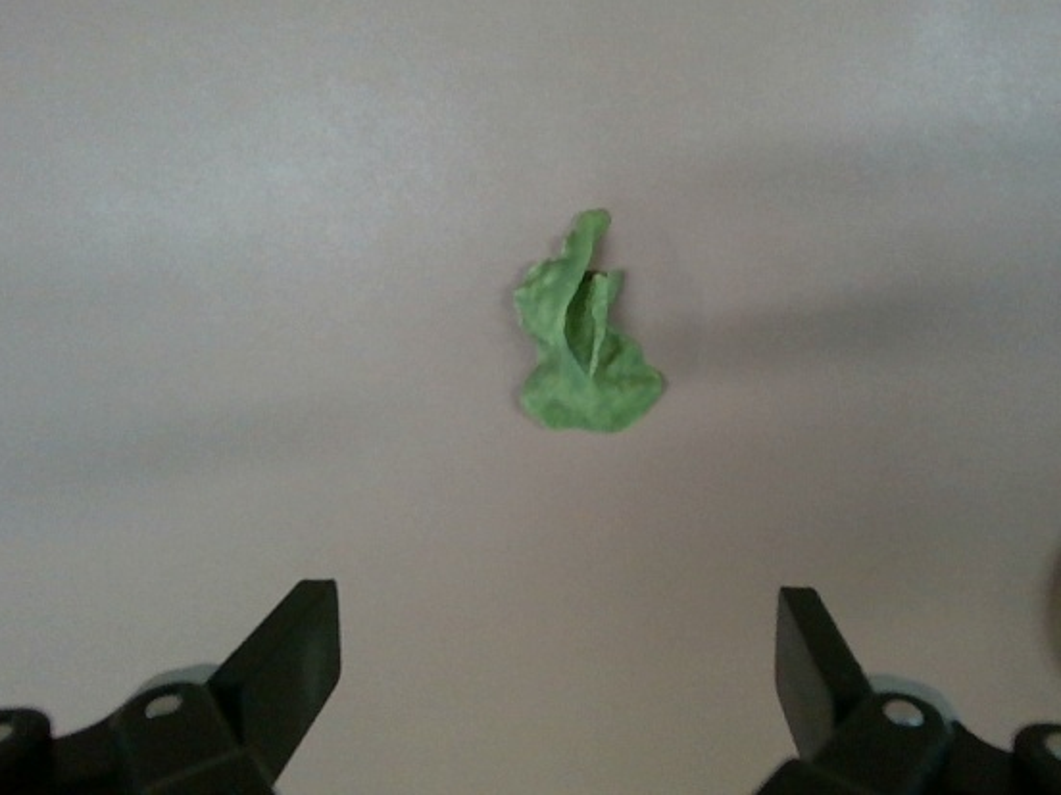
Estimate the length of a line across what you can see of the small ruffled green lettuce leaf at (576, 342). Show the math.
Actual span ~ 10.0 cm
Edges: (549, 260), (605, 431)
Apparent span = sqrt((605 - 549)**2 + (431 - 260)**2) = 180 px
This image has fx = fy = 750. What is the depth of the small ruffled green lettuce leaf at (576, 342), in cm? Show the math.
Depth = focal length * actual span / apparent span = 750 * 10.0 / 180 = 41.7 cm
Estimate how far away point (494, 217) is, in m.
0.407
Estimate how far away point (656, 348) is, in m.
0.426
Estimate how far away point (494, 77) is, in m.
0.391
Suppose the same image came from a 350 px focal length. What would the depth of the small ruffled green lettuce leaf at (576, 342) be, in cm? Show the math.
Depth = focal length * actual span / apparent span = 350 * 10.0 / 180 = 19.4 cm
